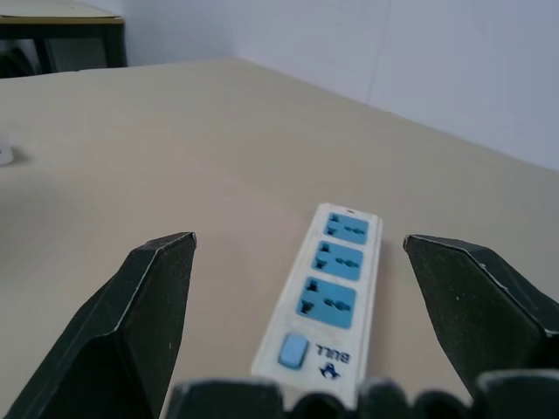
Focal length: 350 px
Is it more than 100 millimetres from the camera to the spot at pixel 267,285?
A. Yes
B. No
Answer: A
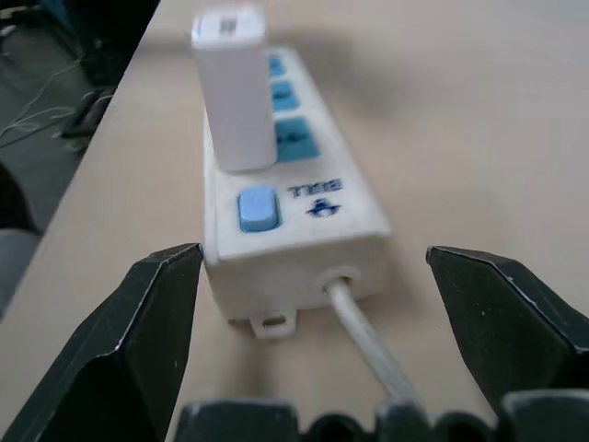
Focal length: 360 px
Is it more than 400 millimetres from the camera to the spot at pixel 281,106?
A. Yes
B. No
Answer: B
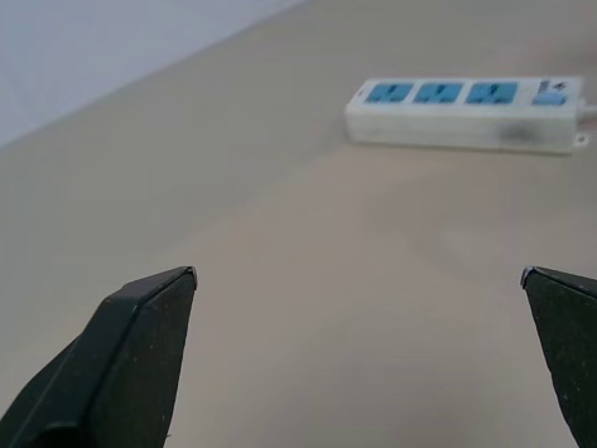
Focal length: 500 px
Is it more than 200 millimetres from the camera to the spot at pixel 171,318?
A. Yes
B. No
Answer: B
